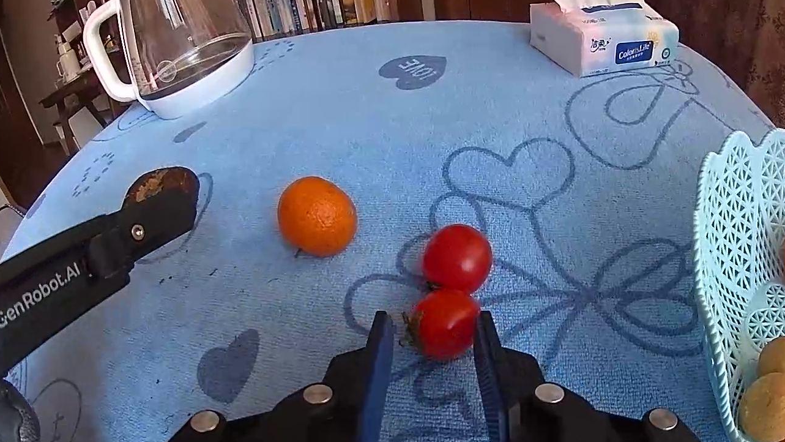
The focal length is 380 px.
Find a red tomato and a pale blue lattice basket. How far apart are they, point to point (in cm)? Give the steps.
Red tomato: pixel (456, 260), depth ≈ 14.6 cm
Pale blue lattice basket: pixel (741, 277), depth ≈ 13.5 cm
Difference in the image plane ≈ 14.1 cm
Depth difference = 14.6 − 13.5 = 1.1 cm
Total distance = √(difference in the image plane² + depth difference²) = √(14.1² + 1.1²) = 14.1 cm
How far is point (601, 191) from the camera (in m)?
0.190
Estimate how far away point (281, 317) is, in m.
0.159
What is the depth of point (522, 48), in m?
0.337
